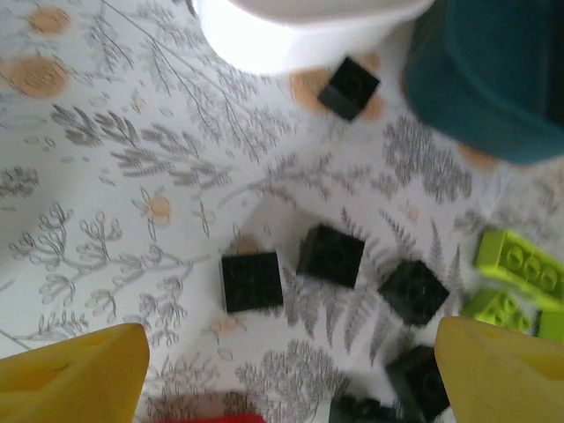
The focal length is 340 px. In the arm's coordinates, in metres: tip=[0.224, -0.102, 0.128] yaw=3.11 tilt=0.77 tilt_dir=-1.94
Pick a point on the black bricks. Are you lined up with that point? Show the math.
Black bricks: pixel (251, 280)
Where the gripper would land if lowered vertically: (230, 321)
Error right in the image ≈ 0.008 m
Error up in the image ≈ 0.021 m
Image right, in the arm's axes = (cos(yaw), sin(yaw)) = (cos(3.11), sin(3.11)) = (-1.000, 0.032)
Image up, in the arm's axes = (-sin(yaw), cos(yaw)) = (-0.032, -1.000)
Move = error right × image right + error up × image up = 0.008 × (-1.000, 0.032) + 0.021 × (-0.032, -1.000) = (-0.009, -0.021) m
New position = tip + move = (0.224, -0.102) + (-0.009, -0.021) = (0.215, -0.123) m
Distance to move = √((-0.009)² + (-0.021)²) = 0.023 m
Lined up (within 0.02 m)? 0.023 ≥ 0.02, so no
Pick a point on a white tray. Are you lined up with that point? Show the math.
White tray: pixel (300, 35)
Where the gripper would land if lowered vertically: (230, 321)
Error right in the image ≈ 0.026 m
Error up in the image ≈ 0.154 m
Image right, in the arm's axes = (cos(yaw), sin(yaw)) = (cos(3.11), sin(3.11)) = (-1.000, 0.032)
Image up, in the arm's axes = (-sin(yaw), cos(yaw)) = (-0.032, -1.000)
Move = error right × image right + error up × image up = 0.026 × (-1.000, 0.032) + 0.154 × (-0.032, -1.000) = (-0.031, -0.153) m
New position = tip + move = (0.224, -0.102) + (-0.031, -0.153) = (0.193, -0.255) m
Distance to move = √((-0.031)² + (-0.153)²) = 0.156 m
Lined up (within 0.02 m)? 0.156 ≥ 0.02, so no
